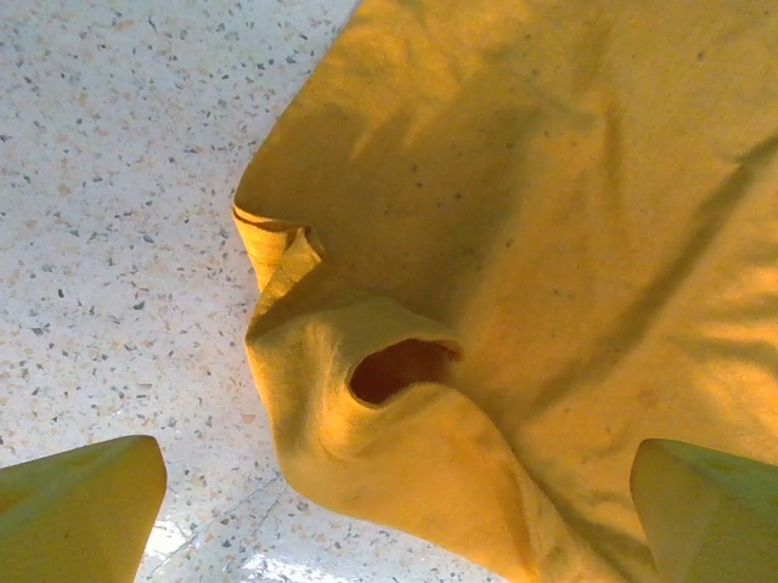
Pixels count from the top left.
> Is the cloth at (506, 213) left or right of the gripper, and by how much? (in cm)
Right by 4.5 centimeters
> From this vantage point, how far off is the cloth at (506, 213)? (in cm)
Around 19.7 centimeters
